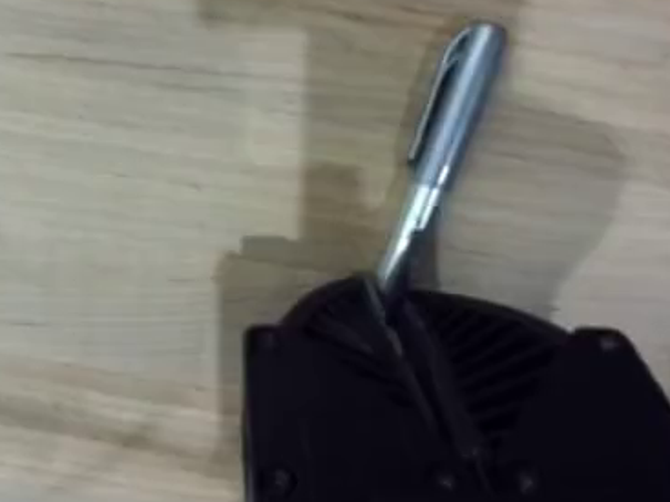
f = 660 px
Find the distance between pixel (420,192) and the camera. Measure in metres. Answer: 0.201 metres.
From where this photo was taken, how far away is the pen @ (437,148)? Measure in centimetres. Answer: 19.7 centimetres.
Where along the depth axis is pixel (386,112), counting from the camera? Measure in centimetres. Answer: 20.1 centimetres.
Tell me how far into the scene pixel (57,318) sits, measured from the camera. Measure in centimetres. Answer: 20.0 centimetres.
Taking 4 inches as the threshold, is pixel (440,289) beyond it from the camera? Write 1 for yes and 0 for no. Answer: 1
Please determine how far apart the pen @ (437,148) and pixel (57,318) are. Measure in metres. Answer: 0.126 metres.
